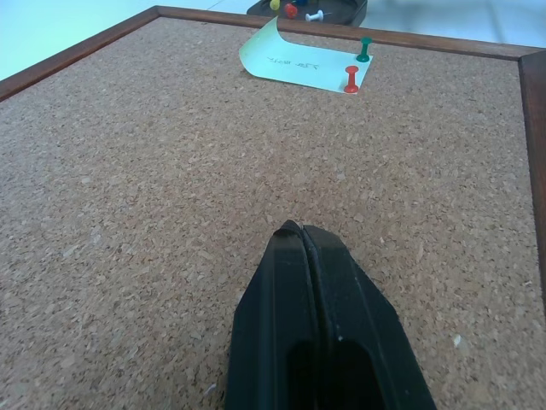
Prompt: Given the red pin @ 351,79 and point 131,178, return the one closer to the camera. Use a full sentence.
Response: In this photo, of the red pin @ 351,79 and point 131,178, the one closer to the camera is point 131,178.

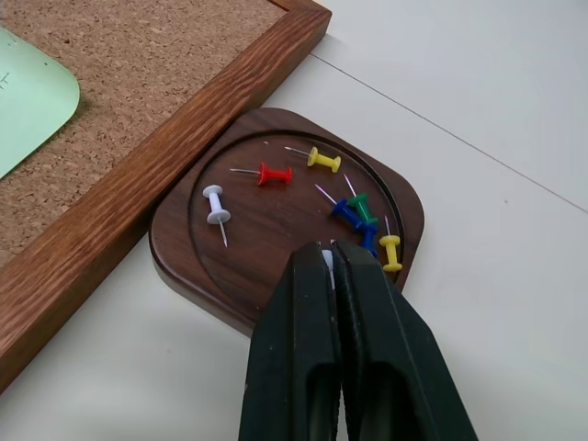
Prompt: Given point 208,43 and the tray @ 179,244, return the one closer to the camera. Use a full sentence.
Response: In this photo, of point 208,43 and the tray @ 179,244, the one closer to the camera is the tray @ 179,244.

